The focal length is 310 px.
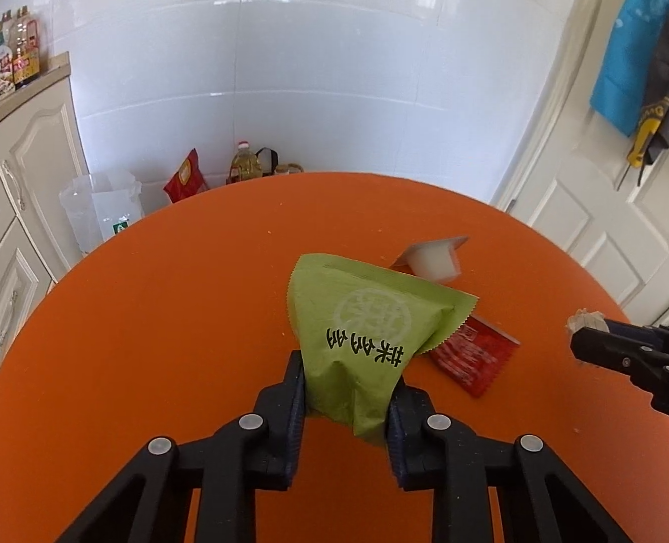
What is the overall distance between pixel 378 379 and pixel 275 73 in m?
0.758

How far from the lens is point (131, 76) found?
53.7 cm

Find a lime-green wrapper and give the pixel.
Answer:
(366, 335)

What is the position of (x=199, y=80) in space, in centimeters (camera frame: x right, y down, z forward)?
(-33.4, -46.8, 60.2)

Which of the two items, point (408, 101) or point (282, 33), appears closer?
point (282, 33)

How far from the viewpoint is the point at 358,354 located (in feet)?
0.306

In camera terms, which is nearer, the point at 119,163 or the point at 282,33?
the point at 282,33

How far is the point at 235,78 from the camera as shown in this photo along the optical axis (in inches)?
24.38

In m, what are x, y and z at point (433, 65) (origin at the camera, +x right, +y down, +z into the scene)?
(0.255, -0.532, 0.642)

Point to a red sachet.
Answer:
(473,357)

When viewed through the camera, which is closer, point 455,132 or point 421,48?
point 421,48

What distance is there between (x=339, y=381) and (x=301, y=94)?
2.500ft

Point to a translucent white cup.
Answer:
(433, 263)

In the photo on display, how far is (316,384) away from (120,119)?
90.0 cm

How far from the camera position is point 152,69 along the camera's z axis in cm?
54.4

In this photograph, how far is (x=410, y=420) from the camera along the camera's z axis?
78 millimetres

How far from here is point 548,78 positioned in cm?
64.6

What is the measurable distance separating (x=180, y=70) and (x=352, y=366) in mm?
800

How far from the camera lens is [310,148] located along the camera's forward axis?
31.81 inches

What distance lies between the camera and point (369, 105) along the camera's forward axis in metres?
0.724
